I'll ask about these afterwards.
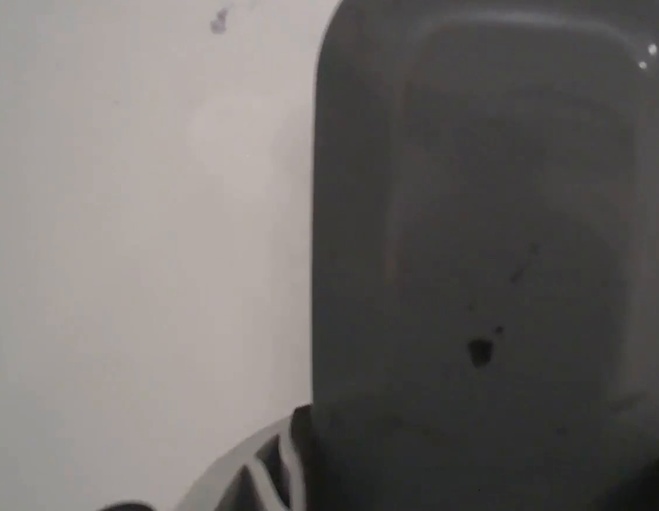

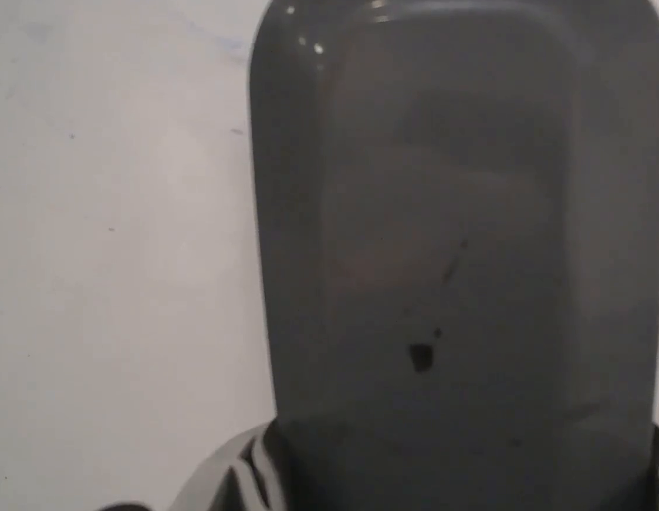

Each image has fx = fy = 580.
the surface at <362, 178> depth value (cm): 8
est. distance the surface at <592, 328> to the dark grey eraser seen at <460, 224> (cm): 2
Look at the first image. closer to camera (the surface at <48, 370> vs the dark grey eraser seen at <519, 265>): dark grey eraser seen at <519, 265>
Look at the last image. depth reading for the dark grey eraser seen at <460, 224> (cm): 8
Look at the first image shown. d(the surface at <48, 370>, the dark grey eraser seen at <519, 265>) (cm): 12
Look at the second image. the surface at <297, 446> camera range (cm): 10
